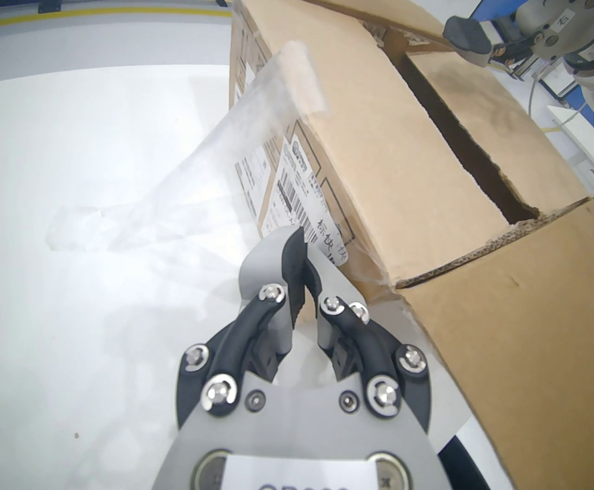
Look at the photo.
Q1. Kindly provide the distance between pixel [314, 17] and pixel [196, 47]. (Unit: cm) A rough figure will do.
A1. about 177 cm

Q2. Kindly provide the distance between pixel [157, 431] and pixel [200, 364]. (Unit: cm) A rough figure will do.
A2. about 16 cm

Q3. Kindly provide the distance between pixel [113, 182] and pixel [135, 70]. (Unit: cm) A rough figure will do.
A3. about 20 cm

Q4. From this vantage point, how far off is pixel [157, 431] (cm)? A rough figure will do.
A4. about 16 cm

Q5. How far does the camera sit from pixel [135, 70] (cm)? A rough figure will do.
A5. about 29 cm

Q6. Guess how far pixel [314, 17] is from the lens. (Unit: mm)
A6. about 165 mm

